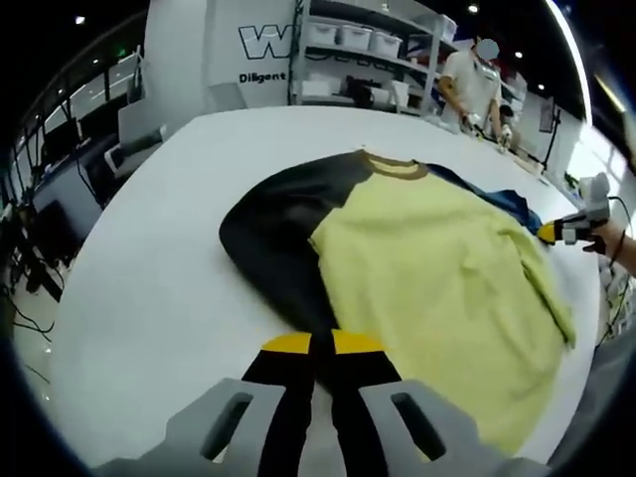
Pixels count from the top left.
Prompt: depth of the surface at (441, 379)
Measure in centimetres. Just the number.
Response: 10.0

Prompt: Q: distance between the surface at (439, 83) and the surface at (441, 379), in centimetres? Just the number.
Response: 164.4

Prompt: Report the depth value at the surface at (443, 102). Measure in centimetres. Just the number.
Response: 236.6

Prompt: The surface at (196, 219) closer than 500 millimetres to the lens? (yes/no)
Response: yes

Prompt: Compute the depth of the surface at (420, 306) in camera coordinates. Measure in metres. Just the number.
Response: 0.142

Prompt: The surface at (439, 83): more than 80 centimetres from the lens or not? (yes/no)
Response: yes

